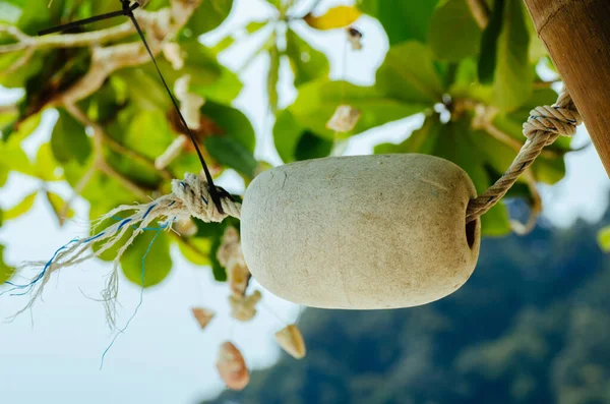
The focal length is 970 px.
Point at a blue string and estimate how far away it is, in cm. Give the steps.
Pixel: (140, 298)
Edge pixels: (101, 369), (166, 224)
Size in the image = √((166 - 101)² + (369 - 224)²) = 159 px
Real size ≈ 10.2 cm
Distance from the camera = focal length · real size / size in the image = 970 · 10.2 / 159 = 62.2 cm
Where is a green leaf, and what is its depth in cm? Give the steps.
Pixel: (353, 96)
Edge pixels: (290, 106), (425, 108)
Size in the image = √((425 - 290)² + (108 - 106)²) = 135 px
Real size ≈ 14.0 cm
Distance from the camera = focal length · real size / size in the image = 970 · 14.0 / 135 = 100.6 cm
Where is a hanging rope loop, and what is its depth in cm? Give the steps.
Pixel: (532, 149)
Edge pixels: (467, 222), (571, 99)
Size in the image = √((571 - 467)² + (222 - 99)²) = 161 px
Real size ≈ 9.6 cm
Distance from the camera = focal length · real size / size in the image = 970 · 9.6 / 161 = 57.8 cm
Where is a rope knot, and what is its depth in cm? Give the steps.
Pixel: (202, 199)
Edge pixels: (172, 182), (238, 217)
Size in the image = √((238 - 172)² + (217 - 182)²) = 75 px
Real size ≈ 4.8 cm
Distance from the camera = focal length · real size / size in the image = 970 · 4.8 / 75 = 62.1 cm
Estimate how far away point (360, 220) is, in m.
0.589
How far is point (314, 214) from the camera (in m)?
0.600
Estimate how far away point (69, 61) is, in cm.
109.3
